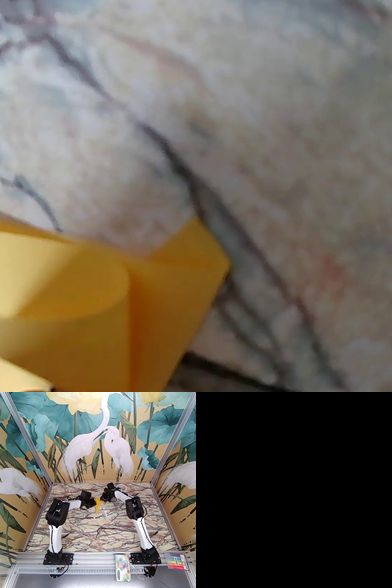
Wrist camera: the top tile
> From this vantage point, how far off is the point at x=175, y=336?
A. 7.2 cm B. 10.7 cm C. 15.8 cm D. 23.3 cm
A
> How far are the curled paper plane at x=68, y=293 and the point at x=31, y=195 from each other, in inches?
0.7 in.
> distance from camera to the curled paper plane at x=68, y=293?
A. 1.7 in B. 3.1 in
B
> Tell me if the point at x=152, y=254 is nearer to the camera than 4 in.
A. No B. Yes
B
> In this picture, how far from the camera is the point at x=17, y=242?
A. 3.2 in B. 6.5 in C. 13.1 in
A
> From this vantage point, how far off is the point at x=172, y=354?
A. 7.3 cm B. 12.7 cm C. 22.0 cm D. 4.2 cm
A
